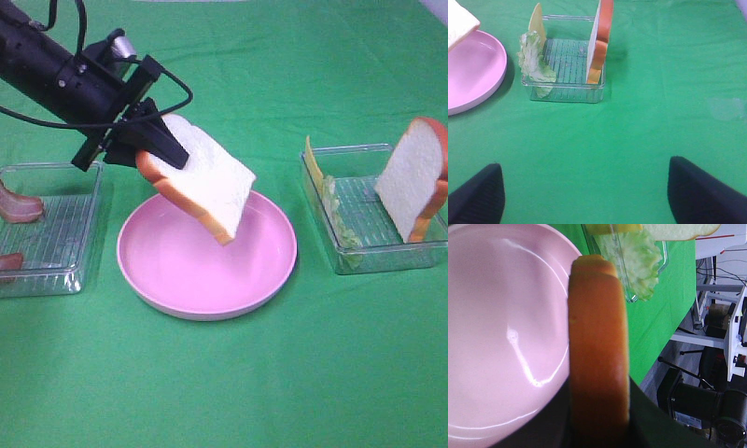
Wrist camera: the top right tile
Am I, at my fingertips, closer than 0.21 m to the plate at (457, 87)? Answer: no
